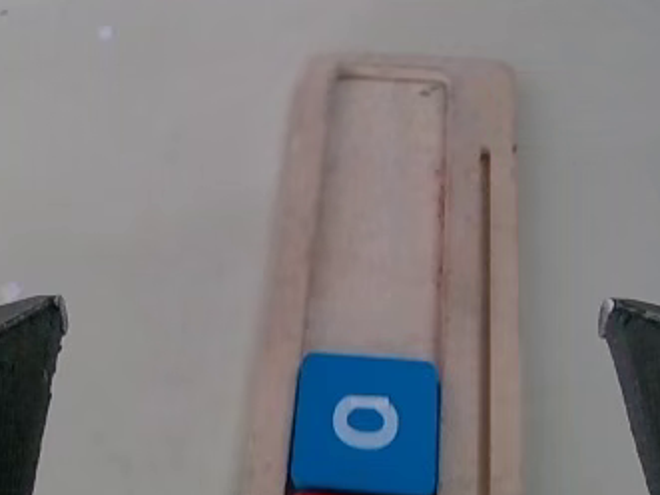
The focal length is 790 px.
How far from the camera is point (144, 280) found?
0.20 meters

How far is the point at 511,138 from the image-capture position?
21.8cm

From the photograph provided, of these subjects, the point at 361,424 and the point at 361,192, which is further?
the point at 361,192

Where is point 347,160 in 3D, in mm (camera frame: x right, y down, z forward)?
(5, -24, 218)

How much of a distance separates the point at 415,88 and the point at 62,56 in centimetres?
10.8

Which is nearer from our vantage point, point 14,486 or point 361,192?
point 14,486

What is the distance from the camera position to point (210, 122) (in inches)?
8.89

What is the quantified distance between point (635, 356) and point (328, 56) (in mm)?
161

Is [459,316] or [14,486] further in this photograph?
[459,316]

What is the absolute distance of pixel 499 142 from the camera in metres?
0.22

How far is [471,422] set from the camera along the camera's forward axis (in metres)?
0.18

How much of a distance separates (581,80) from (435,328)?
9.0 centimetres

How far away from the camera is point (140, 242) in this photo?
0.20 metres

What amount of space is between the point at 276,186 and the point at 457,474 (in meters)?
0.09

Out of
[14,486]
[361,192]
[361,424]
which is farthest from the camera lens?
[361,192]

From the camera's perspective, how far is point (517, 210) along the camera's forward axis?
206mm

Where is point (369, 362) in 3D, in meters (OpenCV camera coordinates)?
(0.009, 0.026, 0.180)

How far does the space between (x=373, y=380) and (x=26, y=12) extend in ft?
0.54

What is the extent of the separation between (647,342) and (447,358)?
9.2 centimetres

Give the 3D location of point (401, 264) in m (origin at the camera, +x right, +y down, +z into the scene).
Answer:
(0.018, 0.004, 0.202)

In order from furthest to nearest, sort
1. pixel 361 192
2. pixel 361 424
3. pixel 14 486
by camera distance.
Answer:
pixel 361 192
pixel 361 424
pixel 14 486

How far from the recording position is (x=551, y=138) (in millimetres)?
221

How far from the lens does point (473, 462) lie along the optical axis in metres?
0.17
